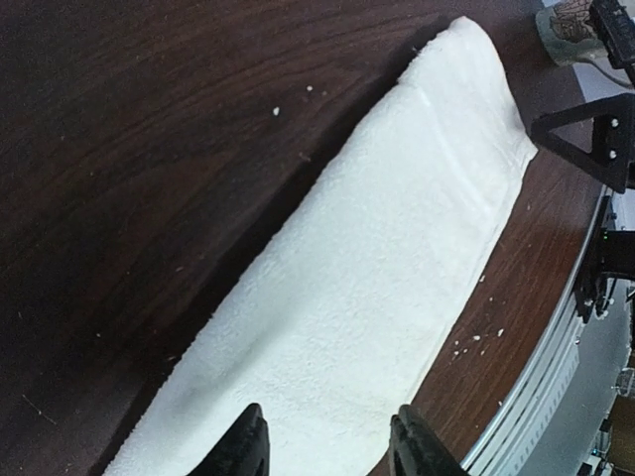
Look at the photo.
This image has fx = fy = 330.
[INFO] depth of the spot at pixel [120, 15] (inches): 3.9
[INFO] the spot at pixel [440, 373] or the spot at pixel [387, 341] farther away: spot at pixel [440, 373]
[INFO] camera range to the spot at pixel [478, 349] (inches): 8.3
[INFO] depth of the spot at pixel [295, 101] (inches): 5.5
[INFO] range to the spot at pixel [543, 70] (inches): 10.8
[INFO] lens-to-spot at pixel [183, 54] distance (inches): 4.5
